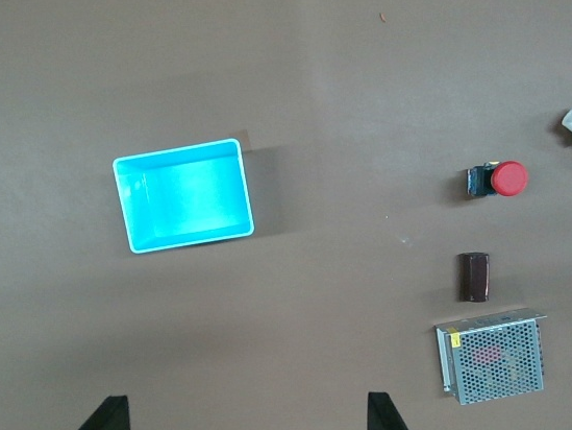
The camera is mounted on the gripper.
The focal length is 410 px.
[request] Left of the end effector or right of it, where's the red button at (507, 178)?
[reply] Right
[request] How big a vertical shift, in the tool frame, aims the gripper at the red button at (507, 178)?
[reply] Up 11.6 cm
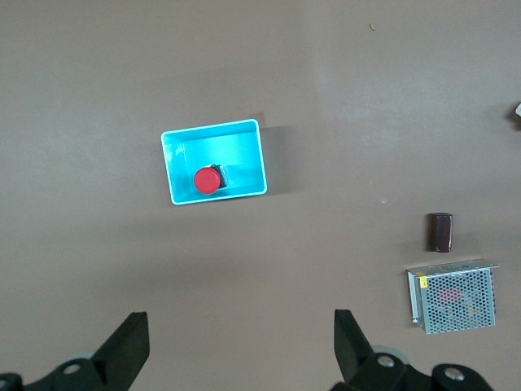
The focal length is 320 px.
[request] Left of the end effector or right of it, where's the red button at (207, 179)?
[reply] Left
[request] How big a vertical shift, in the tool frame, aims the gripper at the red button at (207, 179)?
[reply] Up 6.4 cm
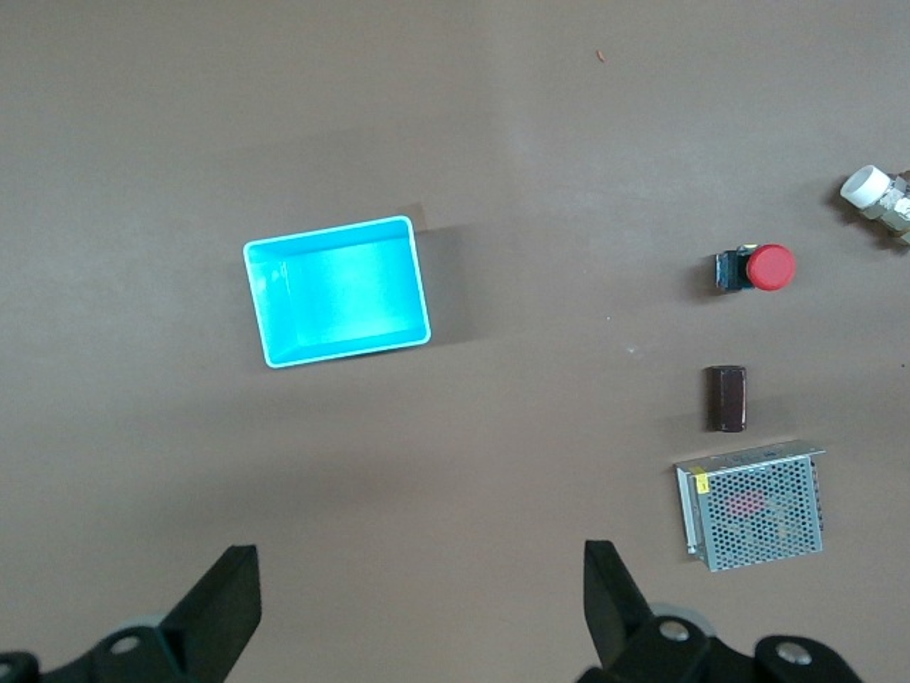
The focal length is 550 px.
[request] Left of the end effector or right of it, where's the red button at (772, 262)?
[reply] Right
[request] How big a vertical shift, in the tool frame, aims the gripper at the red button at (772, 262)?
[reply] Up 10.7 cm
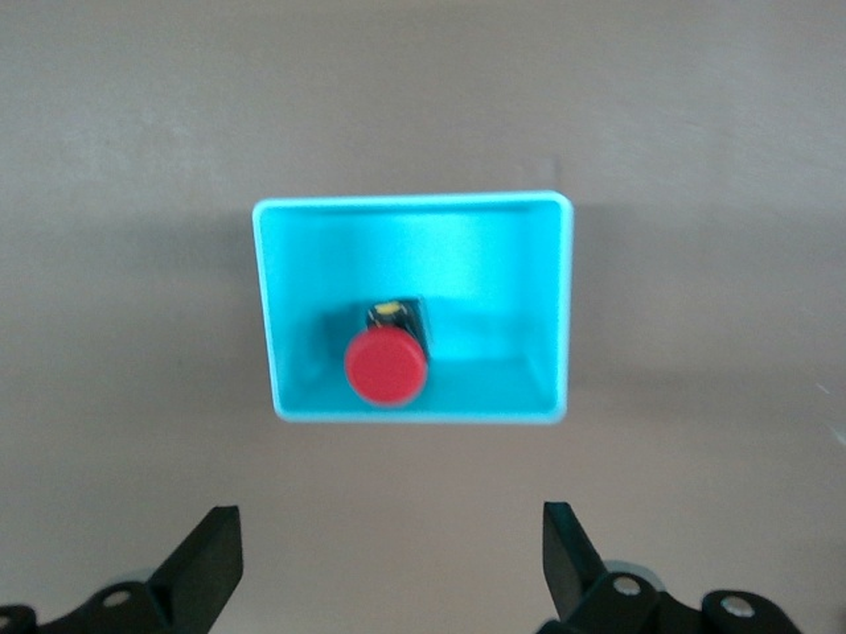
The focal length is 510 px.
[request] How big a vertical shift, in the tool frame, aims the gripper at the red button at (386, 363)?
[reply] Up 3.7 cm
